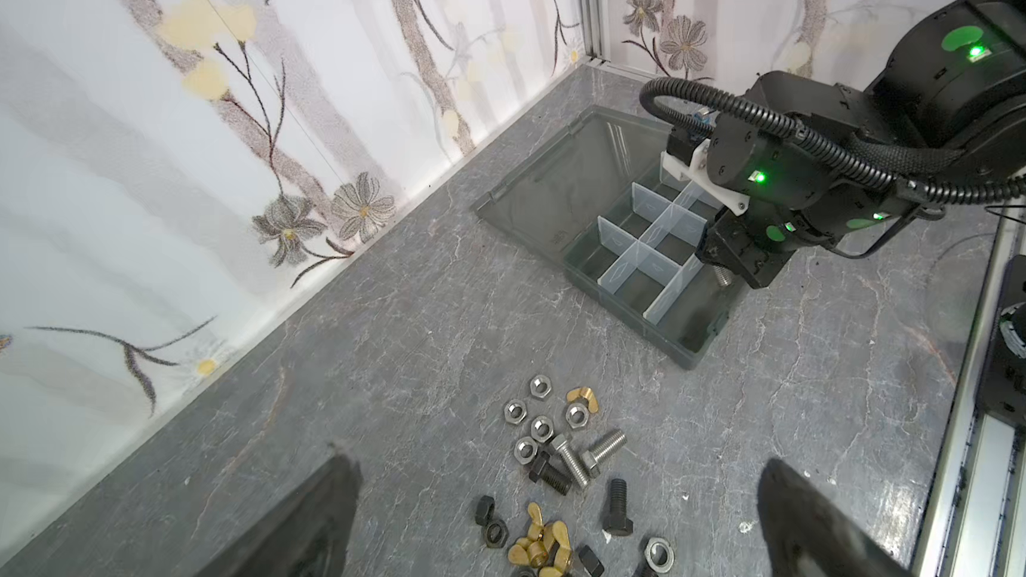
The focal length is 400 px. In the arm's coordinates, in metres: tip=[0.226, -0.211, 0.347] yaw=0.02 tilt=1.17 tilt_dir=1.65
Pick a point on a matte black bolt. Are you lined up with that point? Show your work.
Matte black bolt: pixel (617, 525)
Going straight down, the gripper lands at: (609, 563)
Gap right in the picture ≈ 0.010 m
Gap up in the picture ≈ 0.024 m
Picture right, in the arm's axes = (cos(yaw), sin(yaw)) = (cos(0.02), sin(0.02)) = (1.000, 0.020)
Picture up, in the arm's axes = (-sin(yaw), cos(yaw)) = (-0.020, 1.000)
Move = gap right · picture right + gap up · picture up = 0.010 · (1.000, 0.020) + 0.024 · (-0.020, 1.000) = (0.010, 0.024) m
Target = tip + move = (0.226, -0.211) + (0.010, 0.024) = (0.236, -0.187) m
Distance to move = √(0.010² + 0.024²) = 0.026 m
Lined up (within 0.02 m)? 0.026 ≥ 0.02, so no
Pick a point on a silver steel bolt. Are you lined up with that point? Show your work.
Silver steel bolt: pixel (562, 446)
Going straight down, the gripper lands at: (609, 563)
Gap right in the picture ≈ -0.037 m
Gap up in the picture ≈ 0.087 m
Picture right, in the arm's axes = (cos(yaw), sin(yaw)) = (cos(0.02), sin(0.02)) = (1.000, 0.020)
Picture up, in the arm's axes = (-sin(yaw), cos(yaw)) = (-0.020, 1.000)
Move = gap right · picture right + gap up · picture up = -0.037 · (1.000, 0.020) + 0.087 · (-0.020, 1.000) = (-0.039, 0.086) m
Target = tip + move = (0.226, -0.211) + (-0.039, 0.086) = (0.187, -0.125) m
Distance to move = √((-0.039)² + 0.086²) = 0.094 m
Lined up (within 0.02 m)? 0.094 ≥ 0.02, so no
